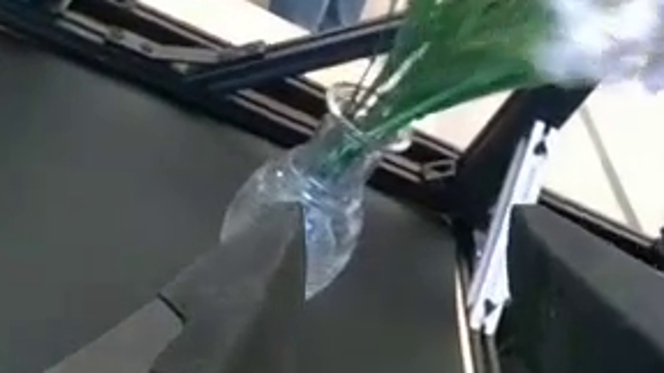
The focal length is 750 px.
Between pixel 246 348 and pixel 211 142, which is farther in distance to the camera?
pixel 211 142

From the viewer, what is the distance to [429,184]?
0.569m

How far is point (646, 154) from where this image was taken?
3.112 meters

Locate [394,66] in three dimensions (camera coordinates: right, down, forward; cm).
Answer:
(2.8, -5.5, 33.5)

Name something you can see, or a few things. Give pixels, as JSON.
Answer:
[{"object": "clear glass vase", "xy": [306, 205]}]

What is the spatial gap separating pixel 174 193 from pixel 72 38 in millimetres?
131

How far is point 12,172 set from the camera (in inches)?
16.19

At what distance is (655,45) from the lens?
24.7 centimetres

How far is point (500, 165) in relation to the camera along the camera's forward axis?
0.549 metres

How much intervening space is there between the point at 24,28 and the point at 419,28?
294mm

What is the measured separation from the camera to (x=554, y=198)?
65.2 cm

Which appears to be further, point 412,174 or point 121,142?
point 412,174

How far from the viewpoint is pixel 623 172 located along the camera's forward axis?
9.437 ft

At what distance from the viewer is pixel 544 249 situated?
89 mm

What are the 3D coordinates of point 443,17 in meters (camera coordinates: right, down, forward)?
(0.046, -0.070, 0.304)

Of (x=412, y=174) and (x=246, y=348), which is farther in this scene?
(x=412, y=174)

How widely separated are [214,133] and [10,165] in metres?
0.140
